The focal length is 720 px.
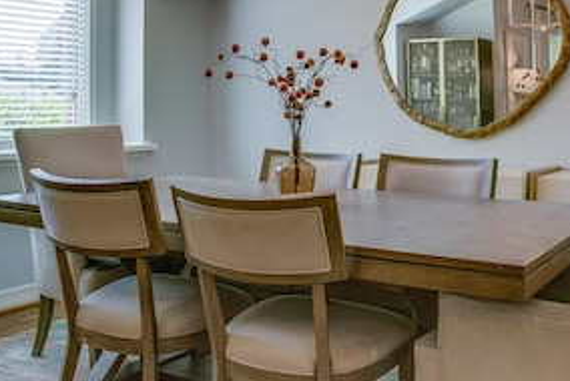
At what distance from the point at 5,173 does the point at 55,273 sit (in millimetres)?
1399

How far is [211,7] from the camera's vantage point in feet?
17.0

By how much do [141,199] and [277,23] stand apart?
2.89m

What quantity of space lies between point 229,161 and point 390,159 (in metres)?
2.20

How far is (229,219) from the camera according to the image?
192 centimetres

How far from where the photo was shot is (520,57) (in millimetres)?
3812

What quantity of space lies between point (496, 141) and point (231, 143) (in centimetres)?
196

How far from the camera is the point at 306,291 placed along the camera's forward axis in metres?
2.64

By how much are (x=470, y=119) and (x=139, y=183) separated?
243 centimetres

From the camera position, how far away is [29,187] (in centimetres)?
328

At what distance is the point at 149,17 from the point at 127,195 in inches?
112

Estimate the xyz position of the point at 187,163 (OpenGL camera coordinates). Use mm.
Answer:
(-669, 197, -5121)

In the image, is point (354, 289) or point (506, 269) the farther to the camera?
point (354, 289)

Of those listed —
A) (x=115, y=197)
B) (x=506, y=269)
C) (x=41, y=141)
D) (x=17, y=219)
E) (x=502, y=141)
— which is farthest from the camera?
(x=502, y=141)

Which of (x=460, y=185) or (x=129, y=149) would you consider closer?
(x=460, y=185)

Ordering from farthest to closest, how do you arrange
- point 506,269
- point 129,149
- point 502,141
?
point 129,149
point 502,141
point 506,269

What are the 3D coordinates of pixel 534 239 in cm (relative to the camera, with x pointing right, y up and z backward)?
(68, -13, -195)

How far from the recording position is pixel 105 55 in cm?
483

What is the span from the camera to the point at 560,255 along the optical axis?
191 cm

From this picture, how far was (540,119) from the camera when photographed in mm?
3812

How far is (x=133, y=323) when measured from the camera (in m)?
2.36

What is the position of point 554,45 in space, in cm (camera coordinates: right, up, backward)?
(143, 77, -370)

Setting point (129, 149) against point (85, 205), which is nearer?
point (85, 205)
